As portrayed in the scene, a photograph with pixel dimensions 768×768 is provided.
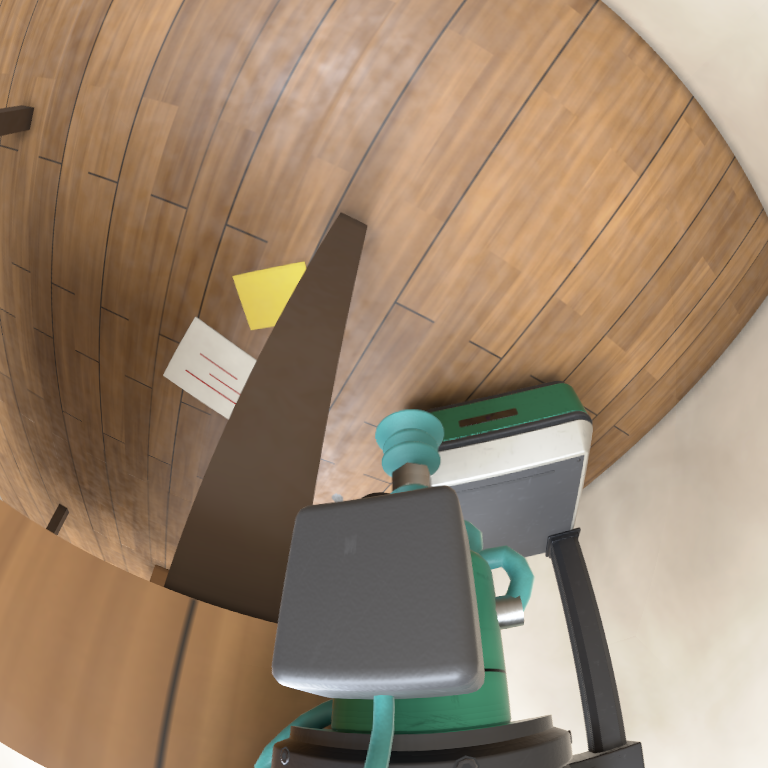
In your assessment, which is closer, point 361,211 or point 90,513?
point 361,211

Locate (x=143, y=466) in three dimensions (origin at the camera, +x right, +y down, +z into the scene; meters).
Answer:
(-0.905, 0.310, 1.176)

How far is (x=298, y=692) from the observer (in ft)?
0.310

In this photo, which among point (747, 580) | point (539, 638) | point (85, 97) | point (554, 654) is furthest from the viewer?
point (539, 638)

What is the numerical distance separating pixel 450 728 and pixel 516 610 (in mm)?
34

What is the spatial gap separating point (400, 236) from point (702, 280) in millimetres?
810

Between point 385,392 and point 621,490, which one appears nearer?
point 385,392

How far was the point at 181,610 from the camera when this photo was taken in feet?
0.318

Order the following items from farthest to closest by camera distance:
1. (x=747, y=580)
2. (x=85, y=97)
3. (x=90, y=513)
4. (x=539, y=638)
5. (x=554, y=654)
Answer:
(x=90, y=513) > (x=539, y=638) > (x=554, y=654) > (x=747, y=580) > (x=85, y=97)

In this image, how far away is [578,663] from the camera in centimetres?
66.2

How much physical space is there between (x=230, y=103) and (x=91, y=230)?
0.465 m

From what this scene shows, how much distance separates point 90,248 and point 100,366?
380 mm

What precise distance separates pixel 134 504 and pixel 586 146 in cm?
200.2

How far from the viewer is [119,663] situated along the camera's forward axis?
0.234ft

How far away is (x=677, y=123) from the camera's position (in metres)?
0.484

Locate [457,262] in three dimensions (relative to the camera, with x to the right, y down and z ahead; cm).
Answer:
(15.2, -25.1, 73.2)

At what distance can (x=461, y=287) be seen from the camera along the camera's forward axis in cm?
76.6

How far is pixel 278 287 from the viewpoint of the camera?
76.6 centimetres

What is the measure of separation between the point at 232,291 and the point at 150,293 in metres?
0.229

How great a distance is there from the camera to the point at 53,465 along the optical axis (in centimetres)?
124.4

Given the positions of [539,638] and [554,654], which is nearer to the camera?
[554,654]

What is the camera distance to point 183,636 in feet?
0.297

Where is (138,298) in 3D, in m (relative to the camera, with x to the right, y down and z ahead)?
(-0.612, -0.213, 0.772)
